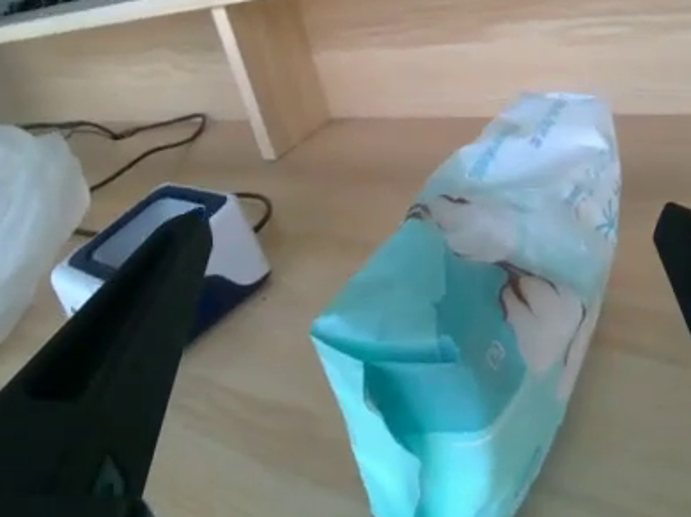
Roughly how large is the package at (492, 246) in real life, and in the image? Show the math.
Actual size ≈ 21.2 cm
Endpoints: (375, 515), (559, 95)
Size in the image = √((559 − 375)² + (515 − 95)²) = 459 px
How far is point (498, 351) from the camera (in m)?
0.19
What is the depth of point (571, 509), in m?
0.23
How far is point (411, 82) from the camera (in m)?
0.59
